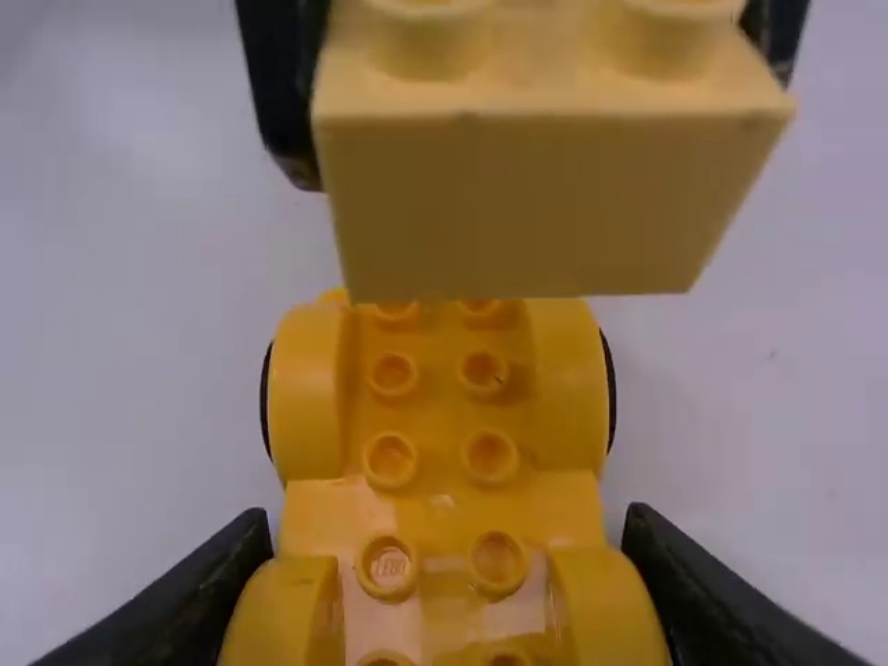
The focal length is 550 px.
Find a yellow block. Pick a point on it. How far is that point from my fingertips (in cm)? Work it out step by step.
Where the fingertips would meet: pixel (449, 539), depth ≈ 9.5 cm
Yellow block: pixel (516, 146), depth ≈ 3.8 cm
Ahead = object depth - fingertip depth = 3.8 - 9.5 = -5.7 cm
Right of the fingertips ≈ 0.4 cm
Down from the fingertips ≈ -4.8 cm
Straight-line distance = √(ahead² + right² + down²) = √((-5.7)² + 0.4² + (-4.8)²) = 7.5 cm
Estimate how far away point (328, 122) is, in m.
0.037
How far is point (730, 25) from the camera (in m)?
0.041
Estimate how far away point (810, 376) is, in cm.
12.1
